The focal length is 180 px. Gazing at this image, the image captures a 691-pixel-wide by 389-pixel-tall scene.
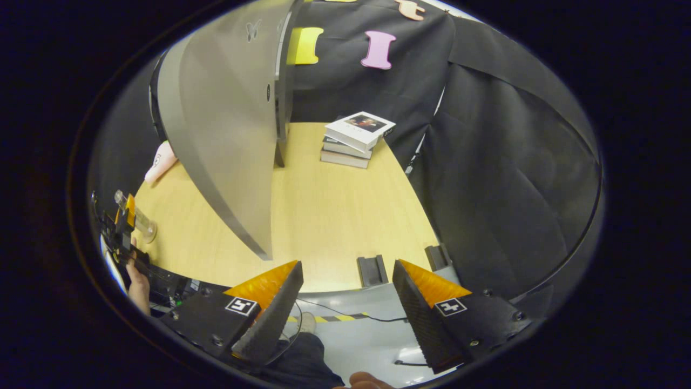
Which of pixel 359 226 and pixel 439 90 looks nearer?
pixel 359 226

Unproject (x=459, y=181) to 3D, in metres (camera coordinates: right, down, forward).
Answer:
(0.635, -0.111, 0.827)

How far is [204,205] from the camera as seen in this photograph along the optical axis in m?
0.368

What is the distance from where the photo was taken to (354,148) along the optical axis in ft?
1.665

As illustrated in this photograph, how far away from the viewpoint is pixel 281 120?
0.380m

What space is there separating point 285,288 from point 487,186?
91.7cm

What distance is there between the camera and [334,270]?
332 mm

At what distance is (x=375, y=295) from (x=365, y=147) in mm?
907

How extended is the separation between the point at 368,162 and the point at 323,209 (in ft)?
0.776

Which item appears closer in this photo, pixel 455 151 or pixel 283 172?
pixel 283 172

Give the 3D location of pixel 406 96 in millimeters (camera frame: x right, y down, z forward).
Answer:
(324, -624, 743)

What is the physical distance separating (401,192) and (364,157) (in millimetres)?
167

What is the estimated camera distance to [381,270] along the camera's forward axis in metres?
0.323

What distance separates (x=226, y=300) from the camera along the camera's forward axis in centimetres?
6.2

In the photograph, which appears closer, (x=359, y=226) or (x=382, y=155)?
(x=359, y=226)

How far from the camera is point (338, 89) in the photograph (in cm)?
68.5

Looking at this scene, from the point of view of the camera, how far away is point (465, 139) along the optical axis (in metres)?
0.701

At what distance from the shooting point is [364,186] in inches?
19.70

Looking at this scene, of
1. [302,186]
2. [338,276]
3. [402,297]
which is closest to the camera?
[402,297]

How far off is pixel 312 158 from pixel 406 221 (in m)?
0.370

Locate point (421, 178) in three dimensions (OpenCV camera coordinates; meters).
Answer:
(0.544, -0.165, 1.164)

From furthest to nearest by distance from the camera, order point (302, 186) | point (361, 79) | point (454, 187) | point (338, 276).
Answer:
1. point (454, 187)
2. point (361, 79)
3. point (302, 186)
4. point (338, 276)

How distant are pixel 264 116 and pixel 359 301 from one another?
1.041 meters
